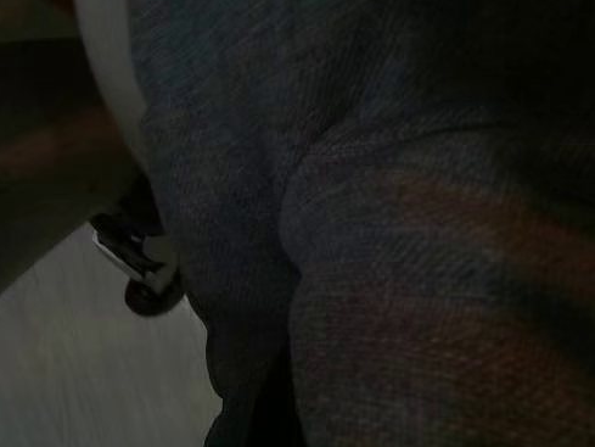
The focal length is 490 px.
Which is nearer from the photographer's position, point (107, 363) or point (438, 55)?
point (438, 55)

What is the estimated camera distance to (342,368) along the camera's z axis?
0.220ft

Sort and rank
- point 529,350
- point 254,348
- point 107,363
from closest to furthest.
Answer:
point 529,350, point 254,348, point 107,363

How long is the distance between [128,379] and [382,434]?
0.648 m

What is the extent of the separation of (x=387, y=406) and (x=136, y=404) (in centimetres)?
65.4

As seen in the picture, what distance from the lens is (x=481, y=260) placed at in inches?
2.45

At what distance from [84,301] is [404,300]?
2.179 ft

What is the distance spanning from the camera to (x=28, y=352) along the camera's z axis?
66.6 centimetres

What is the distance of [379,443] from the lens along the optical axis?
0.062 m

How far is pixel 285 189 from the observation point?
87 mm

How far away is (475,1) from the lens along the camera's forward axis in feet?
0.226

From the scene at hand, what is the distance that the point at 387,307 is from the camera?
65 mm

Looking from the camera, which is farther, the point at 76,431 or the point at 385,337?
the point at 76,431

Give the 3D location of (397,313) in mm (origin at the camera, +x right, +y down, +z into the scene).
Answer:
(13, 12, 64)

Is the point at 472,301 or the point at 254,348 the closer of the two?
the point at 472,301

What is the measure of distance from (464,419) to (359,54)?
0.167ft

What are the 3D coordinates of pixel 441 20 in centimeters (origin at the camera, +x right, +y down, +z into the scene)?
(2.0, -2.8, 6.7)

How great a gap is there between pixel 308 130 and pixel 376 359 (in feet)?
0.126

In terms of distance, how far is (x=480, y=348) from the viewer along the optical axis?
0.060 m

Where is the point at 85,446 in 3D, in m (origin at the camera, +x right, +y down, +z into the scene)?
(-0.276, 0.292, 0.653)

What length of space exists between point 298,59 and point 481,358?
4.8 centimetres

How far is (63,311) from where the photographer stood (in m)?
0.659

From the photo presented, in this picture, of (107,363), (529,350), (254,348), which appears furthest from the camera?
(107,363)
